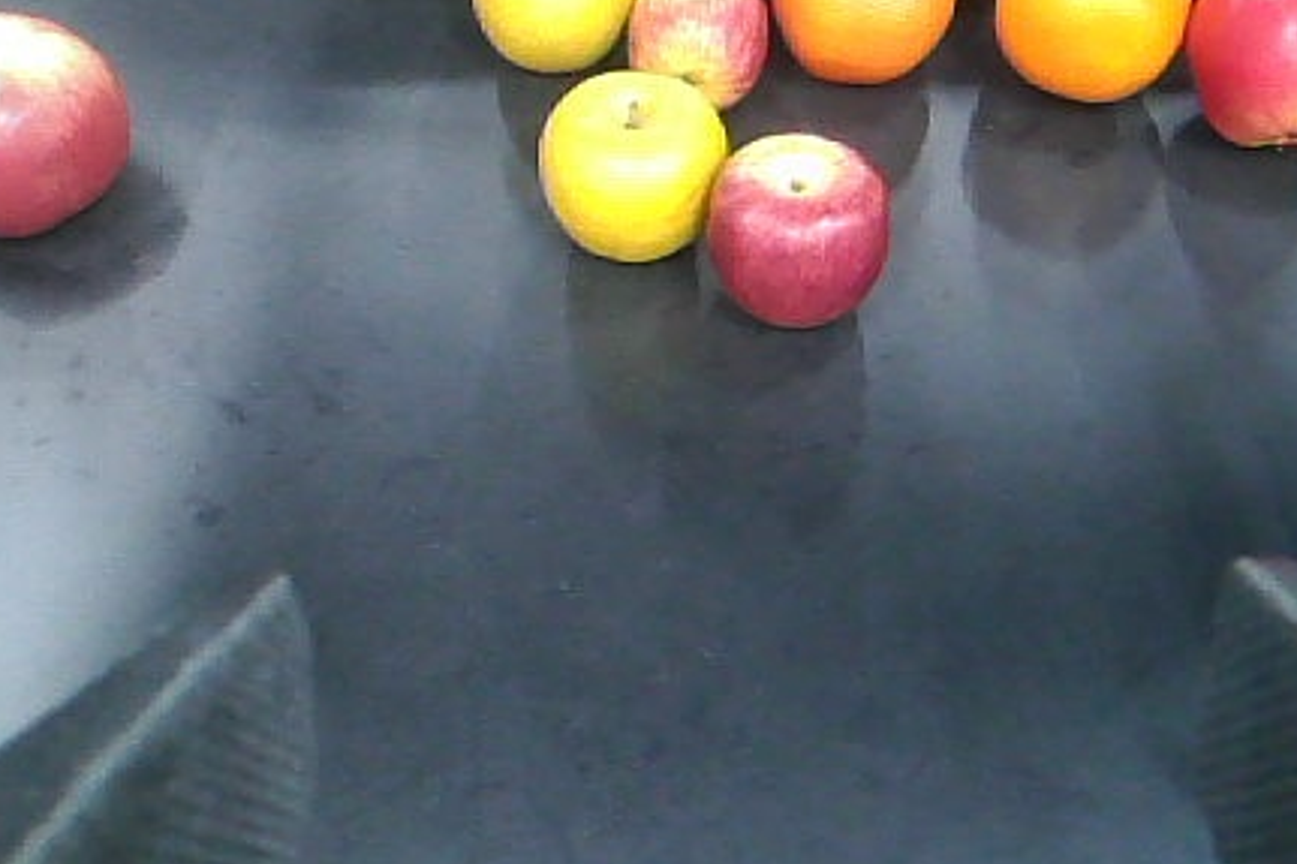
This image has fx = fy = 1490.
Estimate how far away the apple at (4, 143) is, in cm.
60.8
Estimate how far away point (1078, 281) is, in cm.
66.4
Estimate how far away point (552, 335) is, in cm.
62.2
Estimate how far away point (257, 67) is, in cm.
73.4
